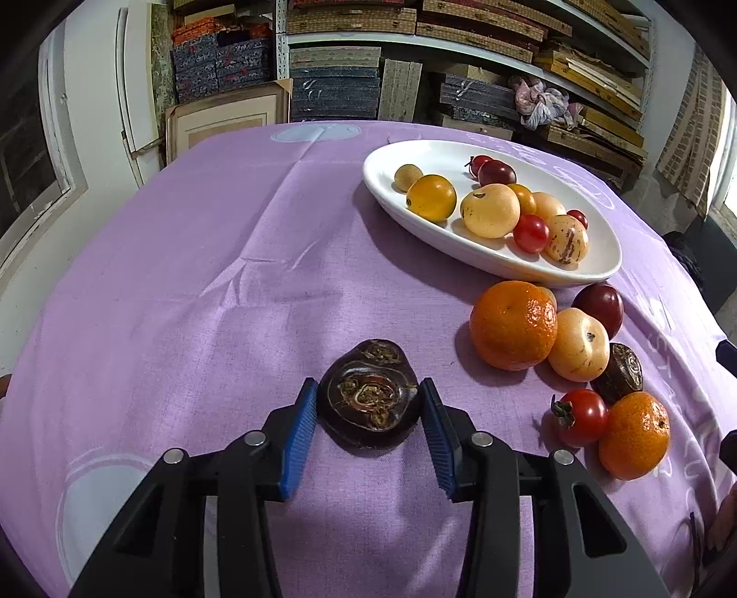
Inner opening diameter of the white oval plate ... 10 in
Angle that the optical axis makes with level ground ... 47 degrees
